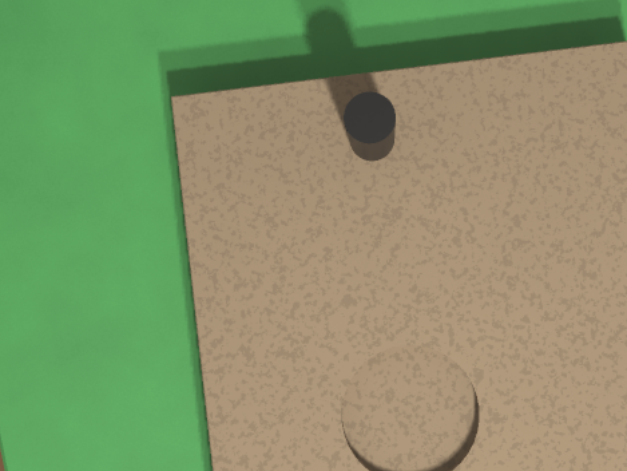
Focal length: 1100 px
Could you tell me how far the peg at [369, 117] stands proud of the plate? Around 2 in
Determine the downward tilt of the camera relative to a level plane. Around 86 deg
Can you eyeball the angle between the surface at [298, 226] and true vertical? Around 90 deg
